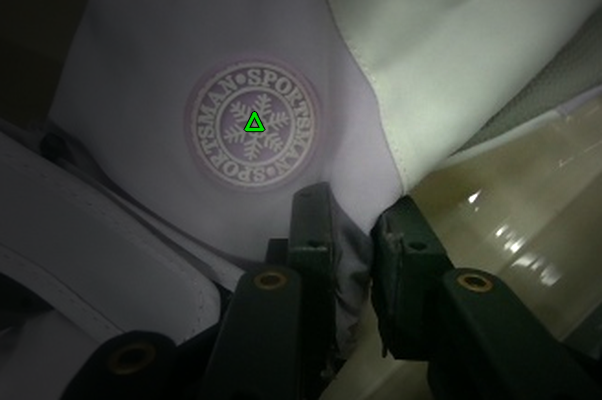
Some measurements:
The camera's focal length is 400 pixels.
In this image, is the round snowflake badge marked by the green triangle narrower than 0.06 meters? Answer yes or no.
yes

